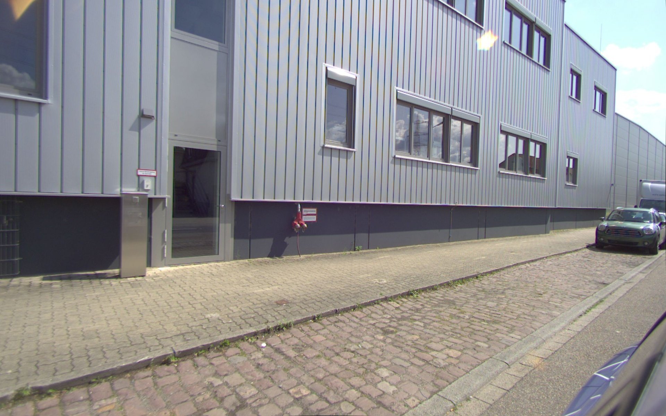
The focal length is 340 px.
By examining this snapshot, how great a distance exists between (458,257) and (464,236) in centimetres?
380

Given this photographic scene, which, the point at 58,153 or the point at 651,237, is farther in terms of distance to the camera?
the point at 651,237

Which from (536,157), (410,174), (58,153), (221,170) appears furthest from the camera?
(536,157)

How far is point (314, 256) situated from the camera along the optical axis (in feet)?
26.8

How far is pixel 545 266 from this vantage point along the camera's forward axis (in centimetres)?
875

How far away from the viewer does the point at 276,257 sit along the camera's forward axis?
7.66 metres

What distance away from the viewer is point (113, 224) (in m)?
5.72

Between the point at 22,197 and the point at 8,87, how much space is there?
58.0 inches

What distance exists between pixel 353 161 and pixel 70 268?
20.0 ft

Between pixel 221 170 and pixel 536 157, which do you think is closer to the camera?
pixel 221 170

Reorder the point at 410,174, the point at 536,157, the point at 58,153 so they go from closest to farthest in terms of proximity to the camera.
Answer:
the point at 58,153 → the point at 410,174 → the point at 536,157

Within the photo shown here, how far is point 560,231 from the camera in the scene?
18.3 m

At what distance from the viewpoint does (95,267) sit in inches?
219

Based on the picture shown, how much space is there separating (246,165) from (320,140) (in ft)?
6.43

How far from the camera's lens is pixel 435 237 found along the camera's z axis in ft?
36.7

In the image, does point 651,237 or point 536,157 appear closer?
point 651,237

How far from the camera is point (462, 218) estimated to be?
12.2 meters

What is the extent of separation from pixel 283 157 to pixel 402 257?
372 centimetres

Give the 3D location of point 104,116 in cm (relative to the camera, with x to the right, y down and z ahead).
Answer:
(-349, -132, 537)

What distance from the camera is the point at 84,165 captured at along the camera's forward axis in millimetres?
5263

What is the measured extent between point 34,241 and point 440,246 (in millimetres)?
9669

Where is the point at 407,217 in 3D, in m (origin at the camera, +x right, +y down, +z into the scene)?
(2.35, 0.40, 10.28)

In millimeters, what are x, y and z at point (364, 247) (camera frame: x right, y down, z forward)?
(960, 1116, 9310)
